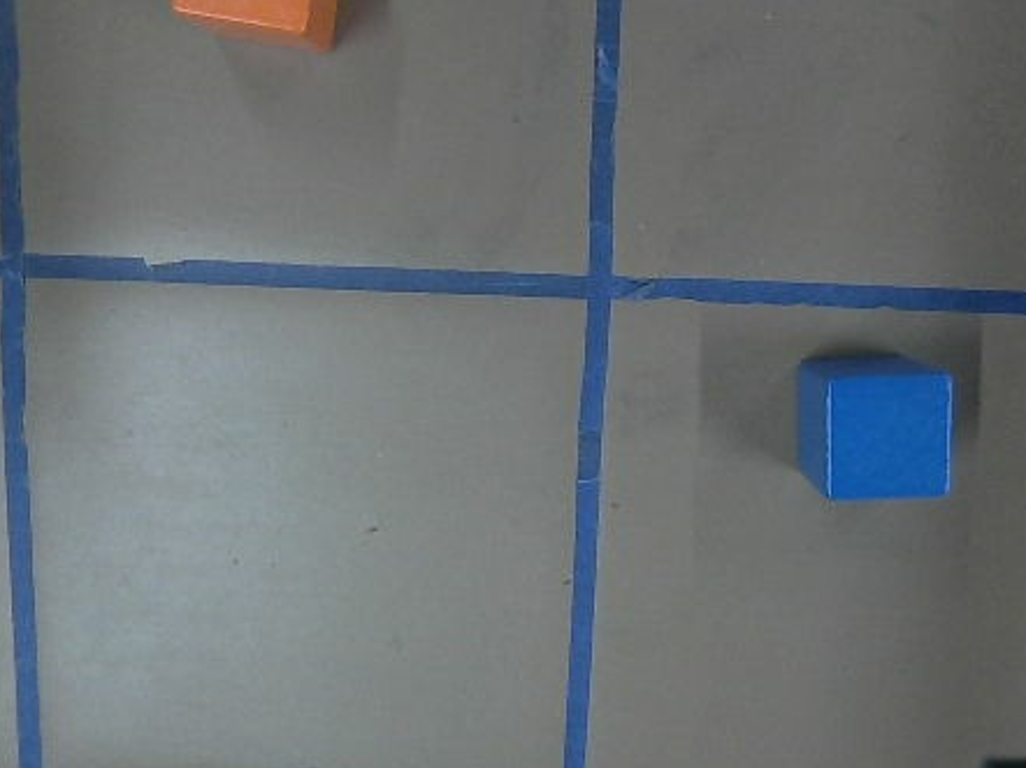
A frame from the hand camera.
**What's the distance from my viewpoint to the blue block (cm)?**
41.3 cm.

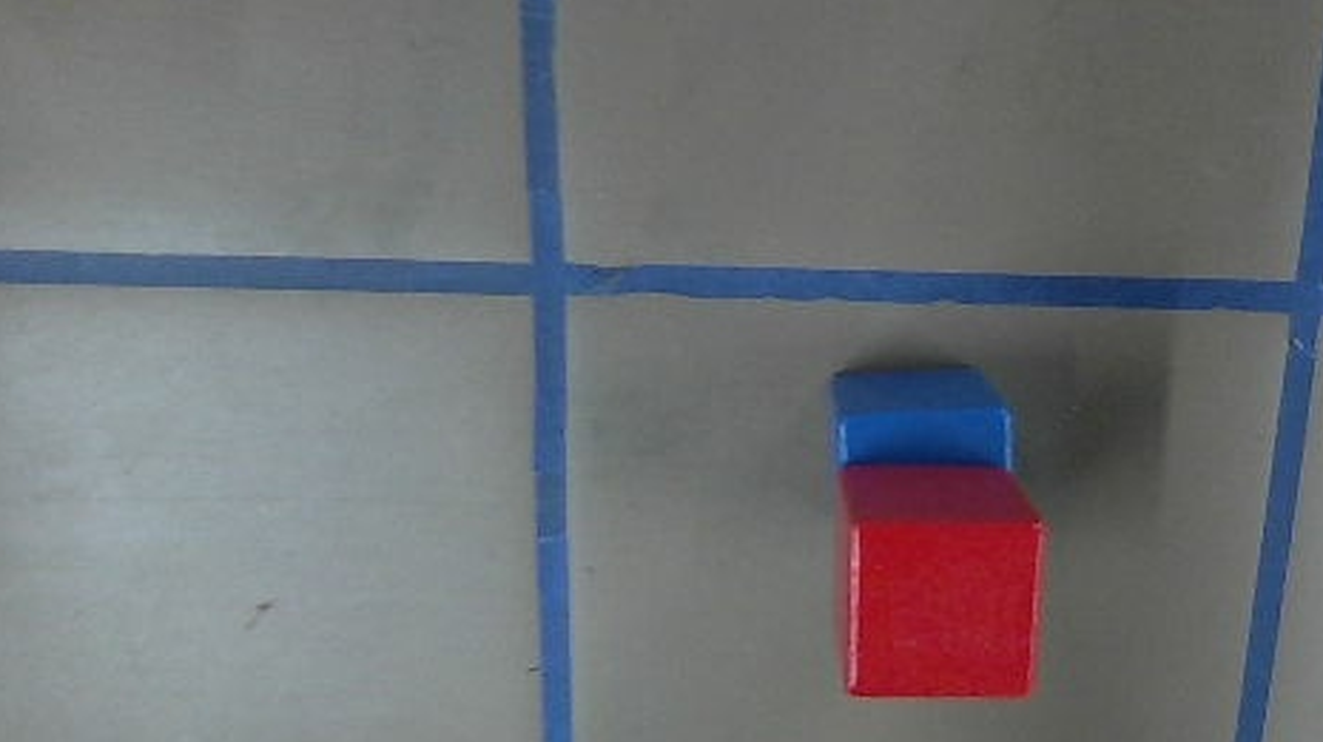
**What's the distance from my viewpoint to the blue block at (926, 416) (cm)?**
36.9 cm.

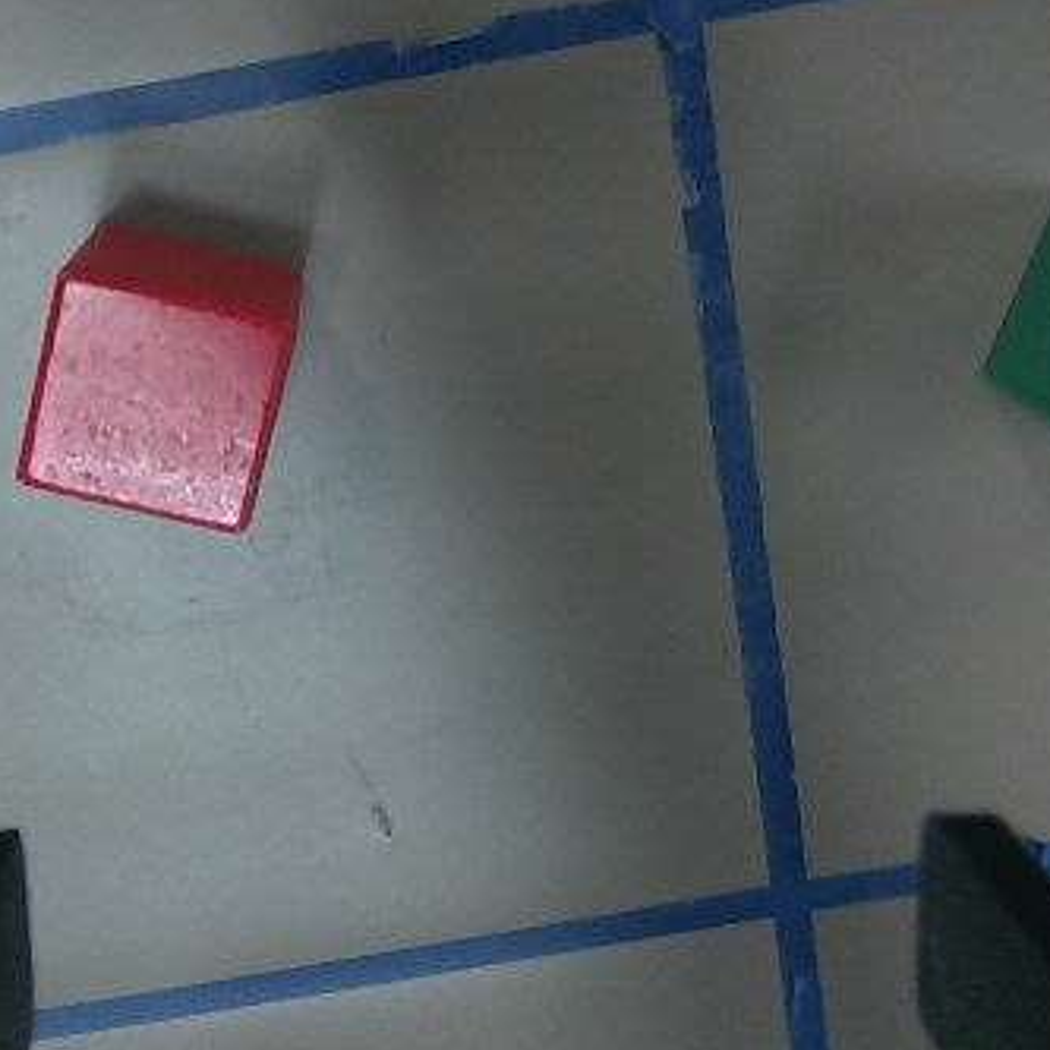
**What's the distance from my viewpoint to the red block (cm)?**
29.2 cm.

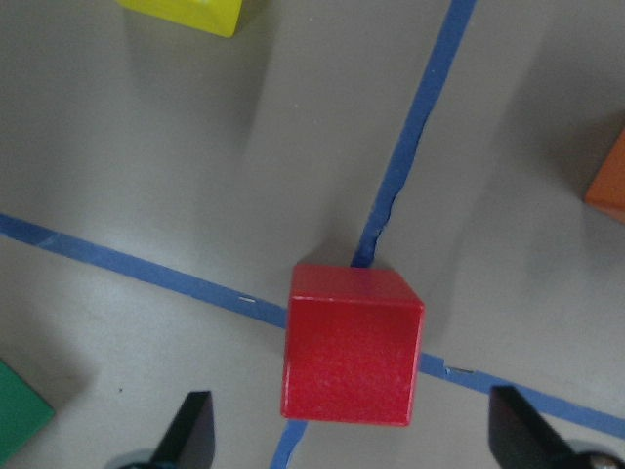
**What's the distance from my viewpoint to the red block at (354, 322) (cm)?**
16.3 cm.

